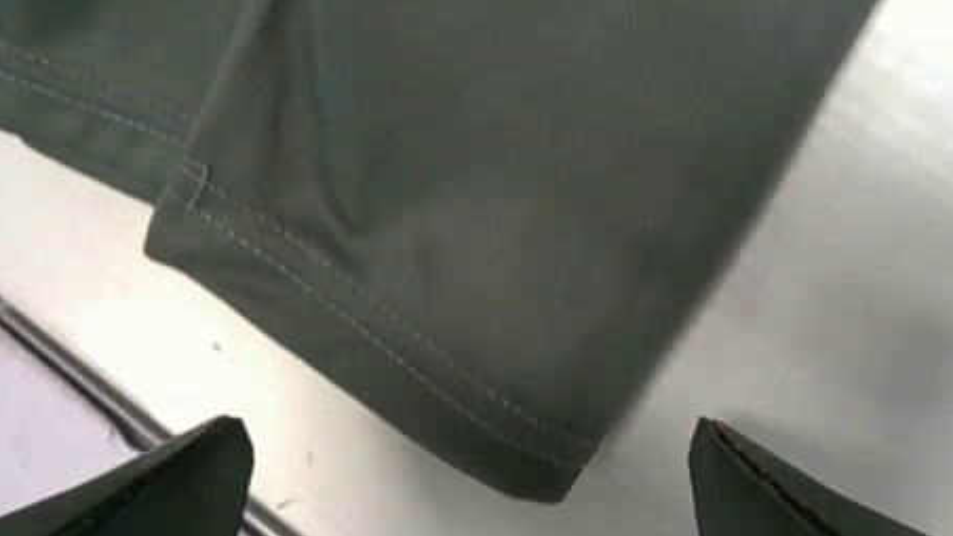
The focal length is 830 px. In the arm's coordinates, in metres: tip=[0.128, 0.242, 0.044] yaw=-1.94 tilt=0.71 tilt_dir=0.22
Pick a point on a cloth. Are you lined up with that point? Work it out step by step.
Cloth: pixel (454, 100)
Going straight down, the gripper lands at: (512, 404)
Offset right in the image ~ -0.019 m
Offset up in the image ~ 0.058 m
Image right, in the arm's axes = (cos(yaw), sin(yaw)) = (cos(-1.94), sin(-1.94)) = (-0.361, -0.933)
Image up, in the arm's axes = (-sin(yaw), cos(yaw)) = (0.933, -0.361)
Move = offset right * image right + offset up * image up = -0.019 * (-0.361, -0.933) + 0.058 * (0.933, -0.361) = (0.061, -0.003) m
New position = tip + move = (0.128, 0.242) + (0.061, -0.003) = (0.189, 0.239) m
Distance to move = sqrt(0.061**2 + (-0.003)**2) = 0.061 m
Lined up (within 0.02 m)? 0.061 >= 0.02, so no
